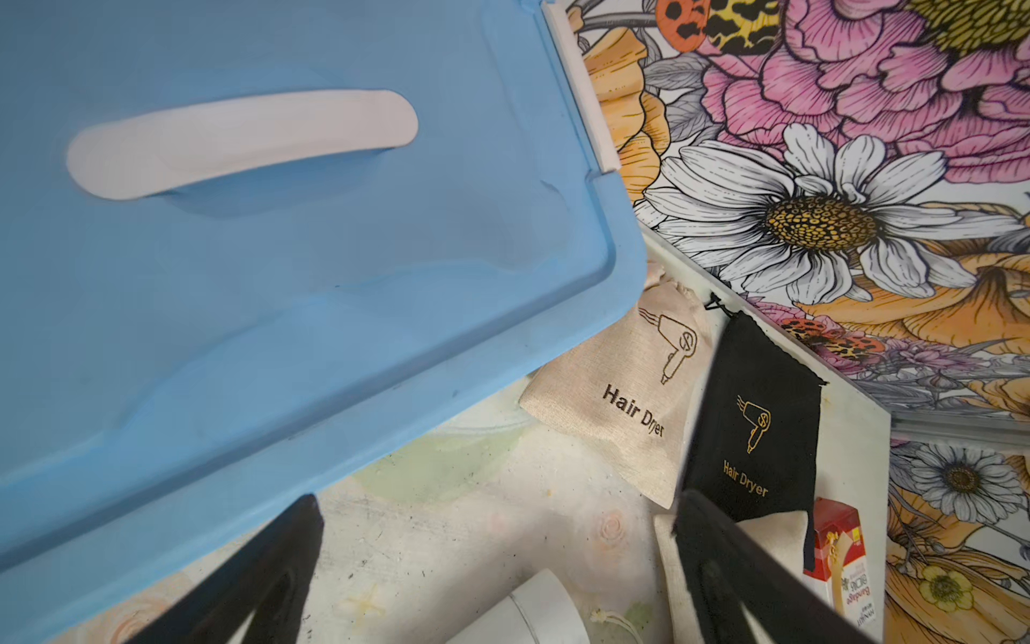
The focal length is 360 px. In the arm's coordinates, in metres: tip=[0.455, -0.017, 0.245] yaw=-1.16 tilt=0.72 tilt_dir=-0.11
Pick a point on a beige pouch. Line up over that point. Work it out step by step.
Beige pouch: at (613, 392)
Where the gripper would land: (447, 462)
Gap right in the picture ≈ 0.182 m
Gap up in the picture ≈ 0.014 m
Picture right, in the arm's axes = (cos(yaw), sin(yaw)) = (cos(-1.16), sin(-1.16)) = (0.399, -0.917)
Picture up, in the arm's axes = (-sin(yaw), cos(yaw)) = (0.917, 0.399)
Move = gap right × picture right + gap up × picture up = 0.182 × (0.399, -0.917) + 0.014 × (0.917, 0.399) = (0.085, -0.161) m
New position = tip + move = (0.455, -0.017) + (0.085, -0.161) = (0.540, -0.178) m
Distance to move = √(0.085² + (-0.161)²) = 0.182 m
Lined up to begin with (within 0.02 m)? 0.182 ≥ 0.02, so no
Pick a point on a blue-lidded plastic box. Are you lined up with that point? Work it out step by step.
Blue-lidded plastic box: at (248, 325)
Where the gripper would land: (447, 462)
Gap right in the picture ≈ -0.072 m
Gap up in the picture ≈ 0.050 m
Picture right, in the arm's axes = (cos(yaw), sin(yaw)) = (cos(-1.16), sin(-1.16)) = (0.399, -0.917)
Picture up, in the arm's axes = (-sin(yaw), cos(yaw)) = (0.917, 0.399)
Move = gap right × picture right + gap up × picture up = -0.072 × (0.399, -0.917) + 0.050 × (0.917, 0.399) = (0.017, 0.086) m
New position = tip + move = (0.455, -0.017) + (0.017, 0.086) = (0.472, 0.069) m
Distance to move = √(0.017² + 0.086²) = 0.088 m
Lined up (within 0.02 m)? 0.088 ≥ 0.02, so no
